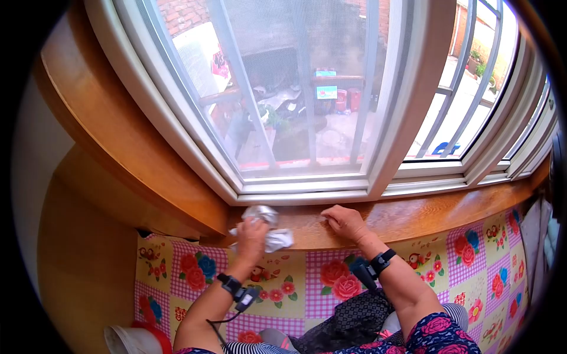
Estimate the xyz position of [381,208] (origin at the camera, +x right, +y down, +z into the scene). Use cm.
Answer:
(28.4, 9.6, 49.7)

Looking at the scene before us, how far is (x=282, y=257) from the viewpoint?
622mm

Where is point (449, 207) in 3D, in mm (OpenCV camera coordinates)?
(565, 107, 437)

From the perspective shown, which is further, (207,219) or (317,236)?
(317,236)

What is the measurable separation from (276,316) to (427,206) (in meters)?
0.650

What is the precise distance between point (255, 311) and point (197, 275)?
29.2 cm

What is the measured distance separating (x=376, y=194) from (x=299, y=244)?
25.4 centimetres

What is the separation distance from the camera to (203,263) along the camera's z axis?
2.129ft

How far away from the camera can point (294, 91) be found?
8.272 ft

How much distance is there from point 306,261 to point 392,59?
2.103 ft

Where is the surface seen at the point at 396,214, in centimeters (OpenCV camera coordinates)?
(33.0, 11.4, 47.2)

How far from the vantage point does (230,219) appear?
0.558 meters

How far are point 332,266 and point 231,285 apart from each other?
1.287 feet

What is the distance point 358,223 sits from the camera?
0.401m

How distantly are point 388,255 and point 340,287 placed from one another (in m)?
0.314

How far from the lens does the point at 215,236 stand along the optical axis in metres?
0.530

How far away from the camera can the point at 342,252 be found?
0.594 m

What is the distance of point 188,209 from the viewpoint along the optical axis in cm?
35.8

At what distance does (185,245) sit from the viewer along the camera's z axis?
0.672 metres
